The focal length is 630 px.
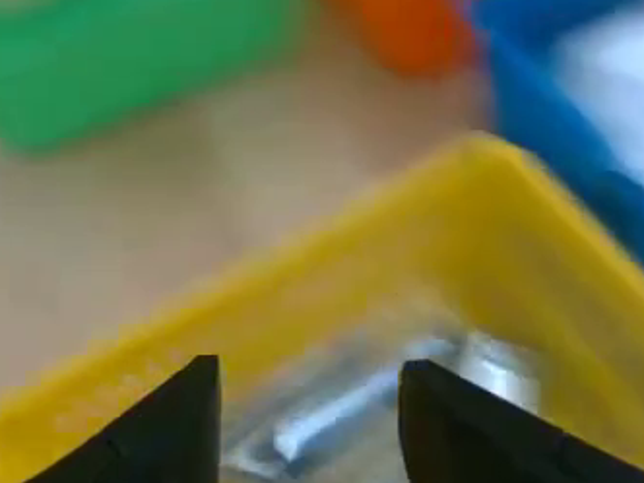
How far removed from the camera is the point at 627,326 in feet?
0.49

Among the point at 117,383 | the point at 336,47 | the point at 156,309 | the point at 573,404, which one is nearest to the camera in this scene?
the point at 117,383

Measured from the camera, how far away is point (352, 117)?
0.810 feet

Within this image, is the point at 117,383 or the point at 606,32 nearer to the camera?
the point at 117,383

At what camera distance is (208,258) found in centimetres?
22.1

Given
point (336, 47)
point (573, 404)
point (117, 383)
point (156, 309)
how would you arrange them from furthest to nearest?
point (336, 47)
point (156, 309)
point (573, 404)
point (117, 383)

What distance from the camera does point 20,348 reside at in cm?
20.8

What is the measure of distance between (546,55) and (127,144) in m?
0.15

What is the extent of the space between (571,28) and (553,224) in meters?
0.07

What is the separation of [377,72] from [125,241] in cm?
11.9

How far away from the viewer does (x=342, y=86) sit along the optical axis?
255mm

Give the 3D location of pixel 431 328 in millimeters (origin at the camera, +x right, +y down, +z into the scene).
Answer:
(31, 25, 186)

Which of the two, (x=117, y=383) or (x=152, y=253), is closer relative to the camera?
(x=117, y=383)

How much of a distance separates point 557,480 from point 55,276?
0.648ft

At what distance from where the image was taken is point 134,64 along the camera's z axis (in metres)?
0.23

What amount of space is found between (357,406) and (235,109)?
0.14 metres

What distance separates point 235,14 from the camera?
0.23 m

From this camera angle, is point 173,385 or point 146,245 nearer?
point 173,385

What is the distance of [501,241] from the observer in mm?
178

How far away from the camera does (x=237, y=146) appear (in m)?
0.24

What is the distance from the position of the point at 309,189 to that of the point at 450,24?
0.07 m

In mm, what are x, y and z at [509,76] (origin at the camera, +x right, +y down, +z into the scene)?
(51, -45, 185)

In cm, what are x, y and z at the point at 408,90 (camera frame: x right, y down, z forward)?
(3.2, -5.8, 25.1)
